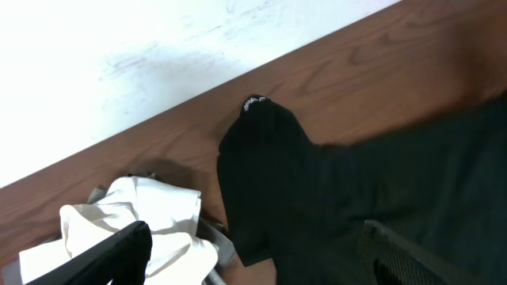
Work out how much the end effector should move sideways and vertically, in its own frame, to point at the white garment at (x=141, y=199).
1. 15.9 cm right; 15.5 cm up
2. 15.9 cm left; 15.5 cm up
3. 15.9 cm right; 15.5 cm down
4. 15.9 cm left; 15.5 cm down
4
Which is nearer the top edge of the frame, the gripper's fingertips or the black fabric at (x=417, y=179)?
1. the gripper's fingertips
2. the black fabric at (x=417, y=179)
2
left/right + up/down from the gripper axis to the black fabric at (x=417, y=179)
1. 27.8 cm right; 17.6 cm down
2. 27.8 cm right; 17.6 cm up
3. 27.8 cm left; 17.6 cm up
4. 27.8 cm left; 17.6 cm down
1
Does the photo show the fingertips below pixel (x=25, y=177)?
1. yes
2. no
1
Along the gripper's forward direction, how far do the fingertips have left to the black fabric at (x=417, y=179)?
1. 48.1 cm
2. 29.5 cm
2
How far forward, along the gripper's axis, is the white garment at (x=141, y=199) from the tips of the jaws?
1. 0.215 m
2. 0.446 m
1
